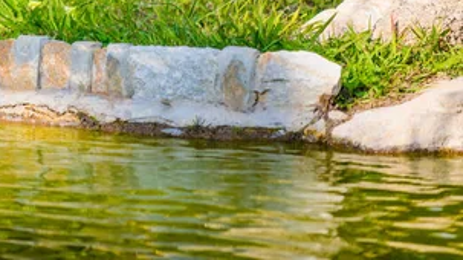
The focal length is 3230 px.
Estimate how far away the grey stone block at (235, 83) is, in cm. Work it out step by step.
Opposite edges: (238, 46), (235, 111)
Actual span ~ 25.9 cm
Span in pixels = sqrt((238 - 235)**2 + (111 - 46)**2) = 65 px
Distance from the camera = focal length * actual span / span in pixels = 3230 * 25.9 / 65 = 1287.0 cm
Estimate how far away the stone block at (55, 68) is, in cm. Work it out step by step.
Opposite edges: (56, 40), (53, 89)
Actual span ~ 20.3 cm
Span in pixels = sqrt((56 - 53)**2 + (89 - 40)**2) = 49 px
Distance from the camera = focal length * actual span / span in pixels = 3230 * 20.3 / 49 = 1338.1 cm
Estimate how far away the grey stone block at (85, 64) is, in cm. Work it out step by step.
Opposite edges: (87, 41), (76, 92)
Actual span ~ 21.4 cm
Span in pixels = sqrt((87 - 76)**2 + (92 - 41)**2) = 52 px
Distance from the camera = focal length * actual span / span in pixels = 3230 * 21.4 / 52 = 1329.3 cm
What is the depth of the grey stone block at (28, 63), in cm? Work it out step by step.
Opposite edges: (32, 36), (21, 89)
Actual span ~ 22.9 cm
Span in pixels = sqrt((32 - 21)**2 + (89 - 36)**2) = 54 px
Distance from the camera = focal length * actual span / span in pixels = 3230 * 22.9 / 54 = 1369.8 cm
